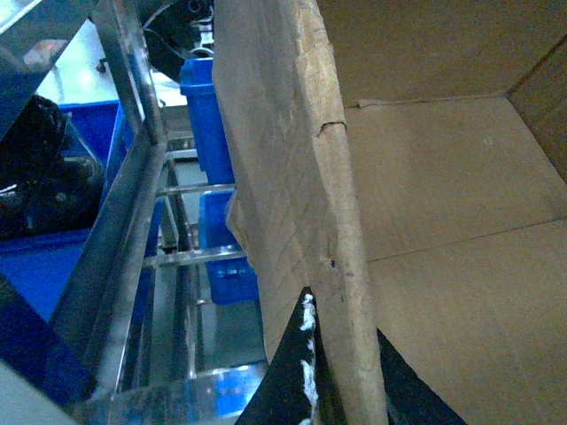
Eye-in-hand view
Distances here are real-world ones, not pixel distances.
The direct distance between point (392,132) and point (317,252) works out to 282 mm.
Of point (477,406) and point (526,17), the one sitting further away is point (526,17).
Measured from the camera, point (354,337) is 66 mm away.
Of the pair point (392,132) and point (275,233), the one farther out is point (392,132).
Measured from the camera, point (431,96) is 357 mm away.
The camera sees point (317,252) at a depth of 83 mm.
